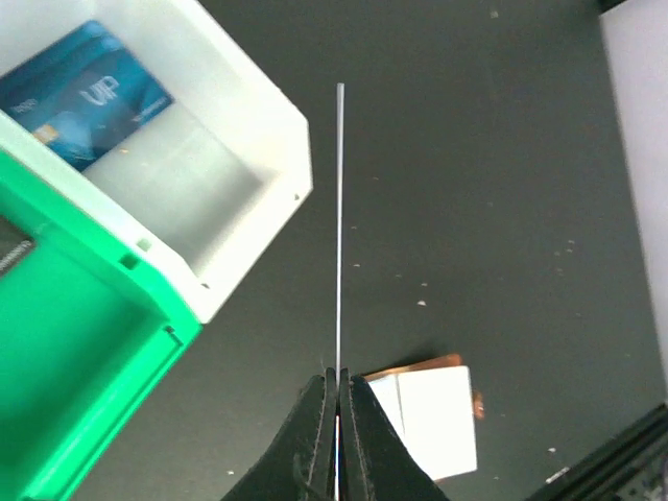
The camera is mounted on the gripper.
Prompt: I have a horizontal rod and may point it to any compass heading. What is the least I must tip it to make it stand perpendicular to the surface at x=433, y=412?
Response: 60°.

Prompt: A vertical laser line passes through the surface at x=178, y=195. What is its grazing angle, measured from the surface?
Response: 89°.

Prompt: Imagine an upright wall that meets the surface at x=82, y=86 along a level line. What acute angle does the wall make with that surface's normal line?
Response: 2°.

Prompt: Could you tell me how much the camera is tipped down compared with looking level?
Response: 57°.

